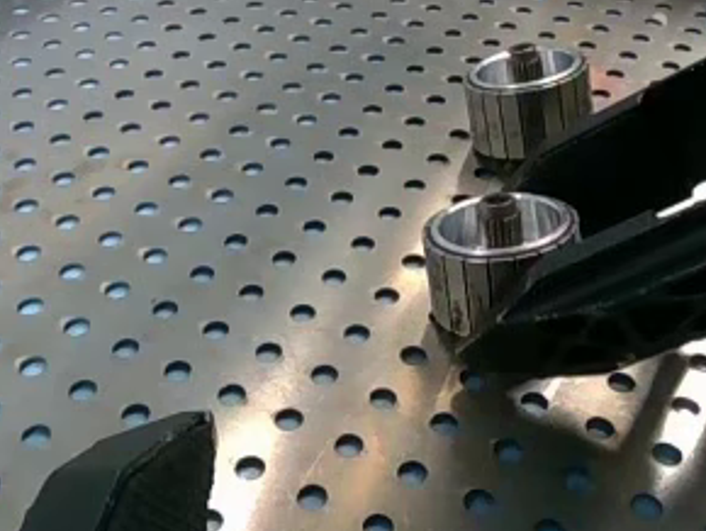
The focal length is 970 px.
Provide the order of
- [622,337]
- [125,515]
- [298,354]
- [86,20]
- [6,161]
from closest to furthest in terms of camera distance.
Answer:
[125,515], [622,337], [298,354], [6,161], [86,20]

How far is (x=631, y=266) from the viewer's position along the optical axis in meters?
0.17

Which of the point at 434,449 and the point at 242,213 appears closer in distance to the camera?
the point at 434,449

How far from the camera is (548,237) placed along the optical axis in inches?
8.23

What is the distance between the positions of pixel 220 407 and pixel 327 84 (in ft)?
0.45

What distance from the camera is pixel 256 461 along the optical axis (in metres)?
0.20

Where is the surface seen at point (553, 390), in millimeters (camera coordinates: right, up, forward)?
(45, -28, 211)

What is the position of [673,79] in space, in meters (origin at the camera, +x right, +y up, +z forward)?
(0.071, 0.041, 0.213)

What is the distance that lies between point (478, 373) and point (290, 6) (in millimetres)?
192

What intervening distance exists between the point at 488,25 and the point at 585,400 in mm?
184

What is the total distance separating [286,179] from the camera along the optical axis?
277 millimetres

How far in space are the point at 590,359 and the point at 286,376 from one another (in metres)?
0.07

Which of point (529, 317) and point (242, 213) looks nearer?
point (529, 317)

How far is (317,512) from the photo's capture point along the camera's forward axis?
18.9cm

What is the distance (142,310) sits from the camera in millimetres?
237

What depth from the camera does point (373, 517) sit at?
189 millimetres

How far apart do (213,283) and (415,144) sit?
0.269 ft

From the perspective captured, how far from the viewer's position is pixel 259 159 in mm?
284

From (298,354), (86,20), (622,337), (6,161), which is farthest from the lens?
(86,20)

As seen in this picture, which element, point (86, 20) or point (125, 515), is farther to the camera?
point (86, 20)

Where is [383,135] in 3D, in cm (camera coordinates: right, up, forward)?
(1.0, 3.9, 29.4)

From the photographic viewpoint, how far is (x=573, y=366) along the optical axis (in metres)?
0.19

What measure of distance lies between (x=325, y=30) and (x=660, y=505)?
0.704ft
